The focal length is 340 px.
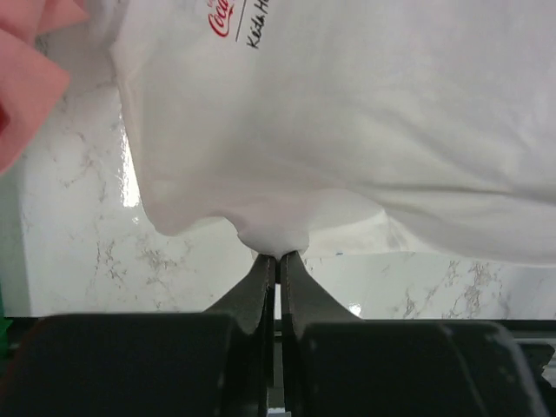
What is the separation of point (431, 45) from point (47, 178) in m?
0.387

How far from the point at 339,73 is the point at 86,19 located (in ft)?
0.721

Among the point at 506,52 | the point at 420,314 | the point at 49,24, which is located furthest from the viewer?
the point at 420,314

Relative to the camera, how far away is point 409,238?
0.403m

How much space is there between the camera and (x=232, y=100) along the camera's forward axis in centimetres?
31.5

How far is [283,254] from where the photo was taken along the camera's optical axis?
5.10 inches

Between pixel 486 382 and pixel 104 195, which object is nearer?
pixel 486 382

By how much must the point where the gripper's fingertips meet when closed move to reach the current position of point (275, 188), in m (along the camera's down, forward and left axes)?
(-0.040, 0.200, 0.006)

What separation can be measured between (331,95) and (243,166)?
110 mm

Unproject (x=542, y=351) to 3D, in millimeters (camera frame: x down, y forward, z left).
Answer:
(236, 561, -433)

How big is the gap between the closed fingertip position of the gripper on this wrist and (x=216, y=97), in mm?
211

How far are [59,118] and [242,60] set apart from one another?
0.547 ft

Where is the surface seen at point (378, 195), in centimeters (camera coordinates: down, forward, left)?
(-1.6, 38.5, -10.8)

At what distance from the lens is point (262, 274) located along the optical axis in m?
0.106

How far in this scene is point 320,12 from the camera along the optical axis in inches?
11.93

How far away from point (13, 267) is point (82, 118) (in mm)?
166

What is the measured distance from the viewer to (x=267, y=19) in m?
0.296

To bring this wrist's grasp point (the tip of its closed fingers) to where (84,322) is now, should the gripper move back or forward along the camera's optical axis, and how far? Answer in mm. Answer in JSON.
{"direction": "back", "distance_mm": 115}

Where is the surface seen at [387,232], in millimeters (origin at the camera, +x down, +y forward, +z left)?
(26, 387, -119)

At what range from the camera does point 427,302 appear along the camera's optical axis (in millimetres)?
471

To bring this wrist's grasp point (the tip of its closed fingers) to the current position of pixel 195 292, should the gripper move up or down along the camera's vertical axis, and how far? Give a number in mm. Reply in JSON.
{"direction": "down", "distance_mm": 75}

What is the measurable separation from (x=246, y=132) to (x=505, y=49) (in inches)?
11.25

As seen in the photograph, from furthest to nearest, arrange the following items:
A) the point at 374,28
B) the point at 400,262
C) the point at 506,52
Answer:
the point at 400,262
the point at 506,52
the point at 374,28

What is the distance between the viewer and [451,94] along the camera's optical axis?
1.179 feet

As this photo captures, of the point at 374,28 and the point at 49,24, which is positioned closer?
the point at 49,24

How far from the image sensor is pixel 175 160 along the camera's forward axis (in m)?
0.320

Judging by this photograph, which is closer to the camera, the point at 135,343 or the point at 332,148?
the point at 135,343
